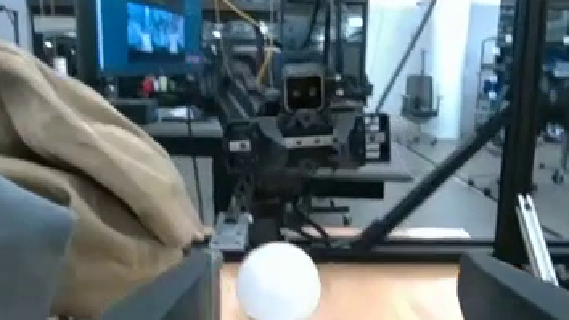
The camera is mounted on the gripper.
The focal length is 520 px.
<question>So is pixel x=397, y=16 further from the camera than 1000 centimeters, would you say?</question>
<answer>No.</answer>
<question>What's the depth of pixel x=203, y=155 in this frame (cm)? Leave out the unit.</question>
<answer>118.2</answer>
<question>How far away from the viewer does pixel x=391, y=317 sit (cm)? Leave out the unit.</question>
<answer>58.6</answer>
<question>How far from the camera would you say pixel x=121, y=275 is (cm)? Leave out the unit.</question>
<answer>27.0</answer>
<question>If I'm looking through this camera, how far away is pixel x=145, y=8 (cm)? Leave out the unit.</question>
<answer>138.0</answer>
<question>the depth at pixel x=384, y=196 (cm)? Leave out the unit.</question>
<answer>116.2</answer>
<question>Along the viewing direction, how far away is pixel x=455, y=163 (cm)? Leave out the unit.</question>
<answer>75.8</answer>
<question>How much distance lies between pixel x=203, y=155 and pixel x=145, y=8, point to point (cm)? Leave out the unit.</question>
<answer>47.0</answer>
